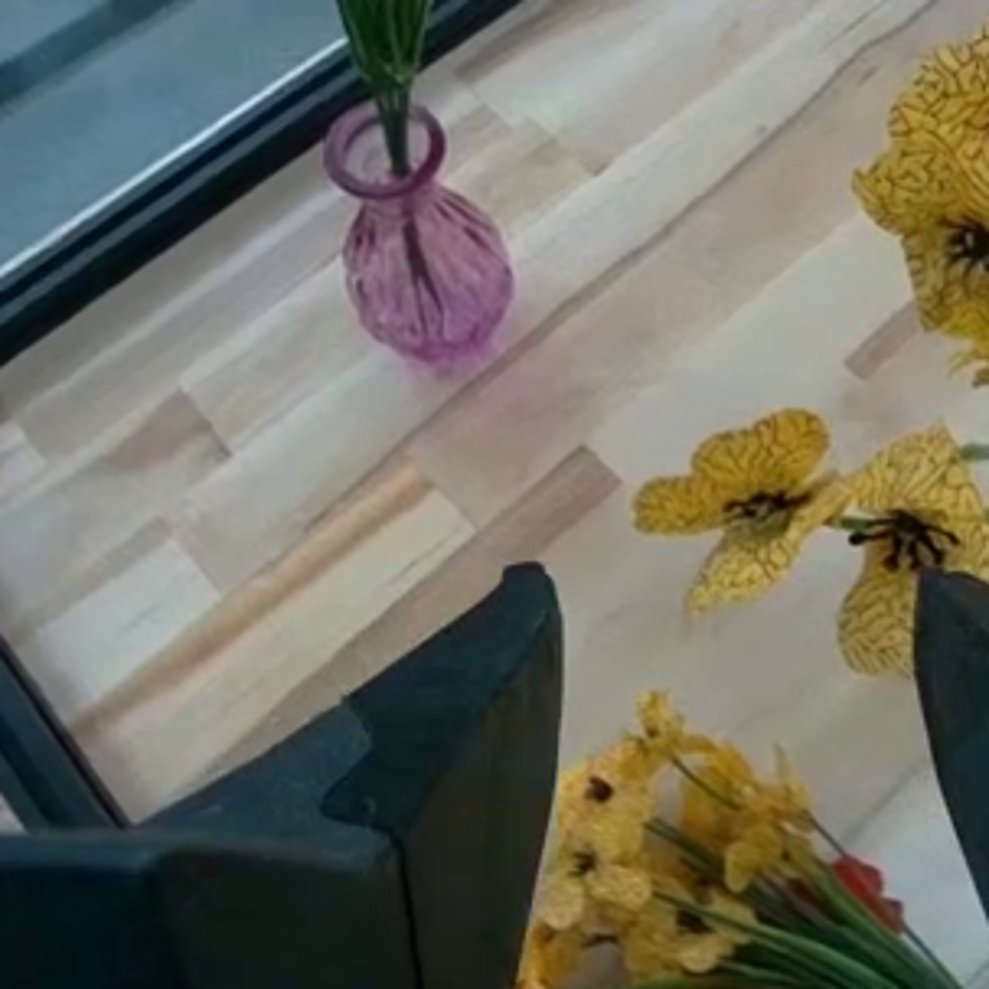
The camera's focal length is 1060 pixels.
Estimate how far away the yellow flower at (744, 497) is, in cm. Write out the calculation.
Physical span: about 1.9 cm
Edge pixels: (709, 443), (788, 566)
Span in the image = sqrt((788 - 709)^2 + (566 - 443)^2) = 146 px
Depth = focal length * physical span / span in the image = 1060 * 1.9 / 146 = 13.8 cm
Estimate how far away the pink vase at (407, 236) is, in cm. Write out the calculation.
Physical span: about 4.9 cm
Edge pixels: (345, 258), (481, 212)
Span in the image = sqrt((481 - 345)^2 + (258 - 212)^2) = 144 px
Depth = focal length * physical span / span in the image = 1060 * 4.9 / 144 = 36.1 cm
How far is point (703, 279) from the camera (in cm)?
43.1
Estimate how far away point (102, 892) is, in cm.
3.5
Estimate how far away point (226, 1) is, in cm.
161.7
